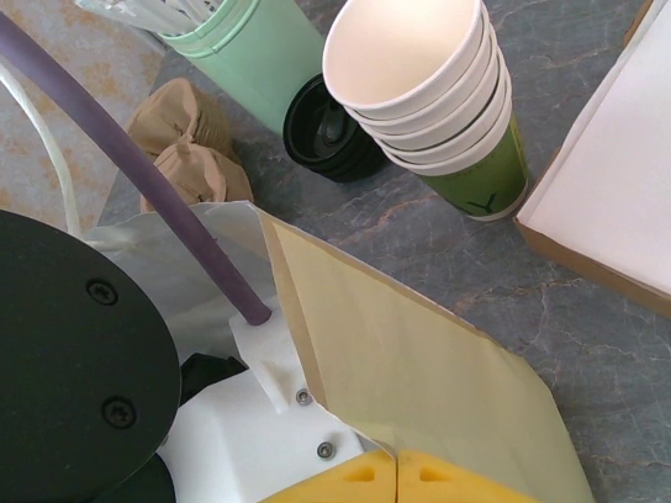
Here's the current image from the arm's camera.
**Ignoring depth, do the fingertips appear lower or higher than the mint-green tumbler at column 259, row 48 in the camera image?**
lower

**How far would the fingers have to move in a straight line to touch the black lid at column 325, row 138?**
approx. 38.8 centimetres

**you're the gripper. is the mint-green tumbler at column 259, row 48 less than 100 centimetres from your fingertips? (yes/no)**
yes

